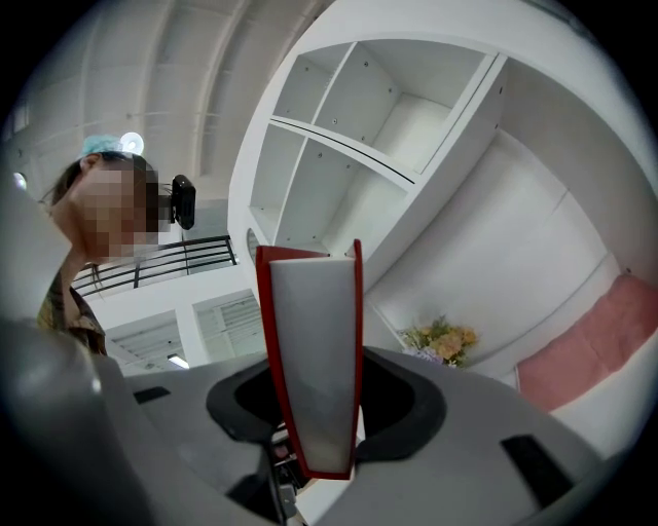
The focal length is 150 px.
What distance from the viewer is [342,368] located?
7.8 centimetres

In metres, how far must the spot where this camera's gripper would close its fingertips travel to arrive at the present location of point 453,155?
0.29

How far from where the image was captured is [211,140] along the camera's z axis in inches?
76.85

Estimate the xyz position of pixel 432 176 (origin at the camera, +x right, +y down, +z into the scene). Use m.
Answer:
(0.139, -0.124, 0.173)

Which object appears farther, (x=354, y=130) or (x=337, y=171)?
(x=337, y=171)

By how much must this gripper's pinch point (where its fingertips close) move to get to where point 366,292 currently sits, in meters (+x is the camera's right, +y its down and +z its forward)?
(0.143, 0.046, 0.472)

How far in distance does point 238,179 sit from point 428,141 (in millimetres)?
1840

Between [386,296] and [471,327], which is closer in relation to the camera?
[471,327]

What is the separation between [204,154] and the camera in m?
2.07

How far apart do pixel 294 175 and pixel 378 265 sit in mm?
328

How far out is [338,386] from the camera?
7.9 centimetres

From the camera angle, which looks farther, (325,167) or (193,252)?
(193,252)

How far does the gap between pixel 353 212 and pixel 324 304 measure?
0.53 metres

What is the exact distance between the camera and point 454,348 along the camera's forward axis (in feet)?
1.04

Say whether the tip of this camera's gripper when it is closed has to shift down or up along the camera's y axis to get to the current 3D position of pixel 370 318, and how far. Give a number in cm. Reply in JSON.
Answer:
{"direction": "down", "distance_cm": 12.9}

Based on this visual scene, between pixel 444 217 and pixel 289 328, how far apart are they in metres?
0.46

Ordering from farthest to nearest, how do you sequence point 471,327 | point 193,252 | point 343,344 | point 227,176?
point 227,176
point 193,252
point 471,327
point 343,344

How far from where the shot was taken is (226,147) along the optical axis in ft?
7.35

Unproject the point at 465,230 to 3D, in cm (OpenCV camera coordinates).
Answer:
(34.3, -9.2, 32.0)

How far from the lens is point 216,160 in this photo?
2302mm

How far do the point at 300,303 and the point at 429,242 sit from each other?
0.44 m

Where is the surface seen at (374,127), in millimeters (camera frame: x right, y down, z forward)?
(133, -420, 369)

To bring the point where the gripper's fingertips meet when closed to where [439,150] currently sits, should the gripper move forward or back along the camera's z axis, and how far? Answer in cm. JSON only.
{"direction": "forward", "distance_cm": 4.7}

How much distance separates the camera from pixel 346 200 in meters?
0.55

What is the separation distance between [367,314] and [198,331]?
189.4 centimetres

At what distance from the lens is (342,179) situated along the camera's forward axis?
48.6 centimetres

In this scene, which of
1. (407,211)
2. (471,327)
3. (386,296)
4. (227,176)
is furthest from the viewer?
(227,176)
